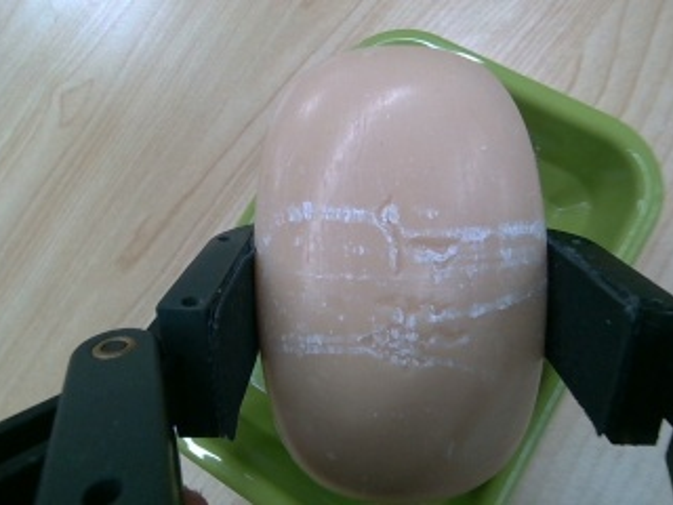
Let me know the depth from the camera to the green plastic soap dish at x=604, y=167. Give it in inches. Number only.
4.7
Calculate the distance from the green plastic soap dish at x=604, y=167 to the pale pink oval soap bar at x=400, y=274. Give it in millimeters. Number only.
81
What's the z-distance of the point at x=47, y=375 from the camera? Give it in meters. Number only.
0.164
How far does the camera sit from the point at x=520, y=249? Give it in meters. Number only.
0.077
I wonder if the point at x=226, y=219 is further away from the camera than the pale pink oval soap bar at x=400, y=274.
yes
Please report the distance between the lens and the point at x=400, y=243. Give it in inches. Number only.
2.9
